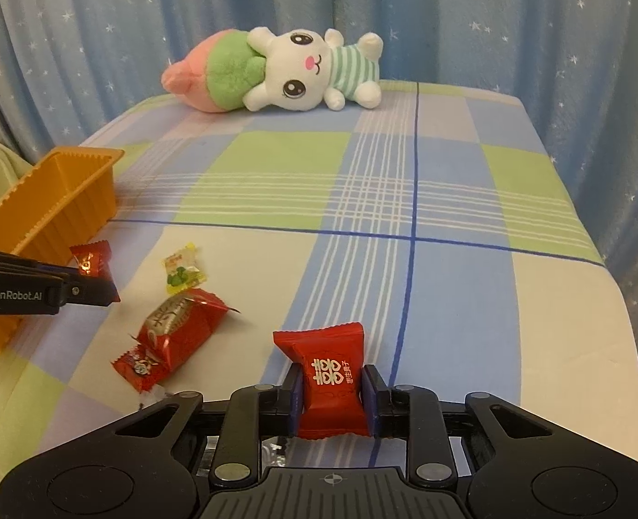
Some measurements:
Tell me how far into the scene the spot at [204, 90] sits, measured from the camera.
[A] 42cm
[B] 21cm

A

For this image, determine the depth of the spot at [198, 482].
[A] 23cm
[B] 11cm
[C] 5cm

C

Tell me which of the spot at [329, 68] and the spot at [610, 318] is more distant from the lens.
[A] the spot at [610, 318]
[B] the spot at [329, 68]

B

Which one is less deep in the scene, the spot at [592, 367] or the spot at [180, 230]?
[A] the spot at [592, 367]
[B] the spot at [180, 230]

A

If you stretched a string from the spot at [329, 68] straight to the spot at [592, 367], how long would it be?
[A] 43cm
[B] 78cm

A

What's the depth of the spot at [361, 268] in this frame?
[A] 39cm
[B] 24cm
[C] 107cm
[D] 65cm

B

